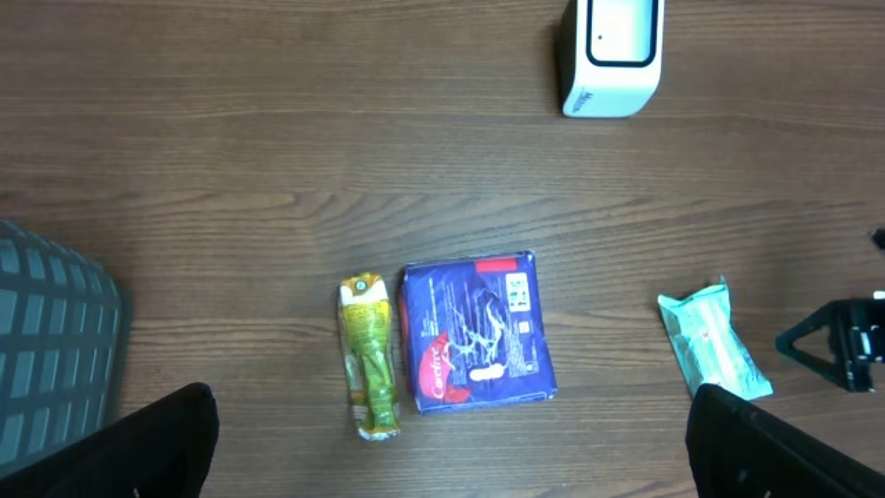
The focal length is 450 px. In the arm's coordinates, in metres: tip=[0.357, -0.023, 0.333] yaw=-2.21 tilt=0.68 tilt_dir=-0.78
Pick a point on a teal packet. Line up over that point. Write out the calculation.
Teal packet: at (714, 358)
Spot straight below the gripper: (400, 361)
Gap right in the image ≈ 0.294 m
Gap up in the image ≈ 0.005 m
Image right, in the arm's axes = (cos(yaw), sin(yaw)) = (cos(-2.21), sin(-2.21)) = (-0.597, -0.803)
Image up, in the arm's axes = (-sin(yaw), cos(yaw)) = (0.803, -0.597)
Move = gap right * image right + gap up * image up = 0.294 * (-0.597, -0.803) + 0.005 * (0.803, -0.597) = (-0.172, -0.239) m
New position = tip + move = (0.357, -0.023) + (-0.172, -0.239) = (0.185, -0.262) m
Length of the move = sqrt((-0.172)^2 + (-0.239)^2) = 0.294 m
Lined up before moving (within 0.02 m)? 0.294 >= 0.02, so no
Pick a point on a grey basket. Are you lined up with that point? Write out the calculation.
Grey basket: at (65, 309)
Spot straight below the gripper: (400, 361)
Gap right in the image ≈ -0.239 m
Gap up in the image ≈ 0.035 m
Image right, in the arm's axes = (cos(yaw), sin(yaw)) = (cos(-2.21), sin(-2.21)) = (-0.597, -0.803)
Image up, in the arm's axes = (-sin(yaw), cos(yaw)) = (0.803, -0.597)
Move = gap right * image right + gap up * image up = -0.239 * (-0.597, -0.803) + 0.035 * (0.803, -0.597) = (0.171, 0.171) m
New position = tip + move = (0.357, -0.023) + (0.171, 0.171) = (0.528, 0.148) m
Length of the move = sqrt(0.171^2 + 0.171^2) = 0.242 m
Lined up (within 0.02 m)? 0.242 >= 0.02, so no
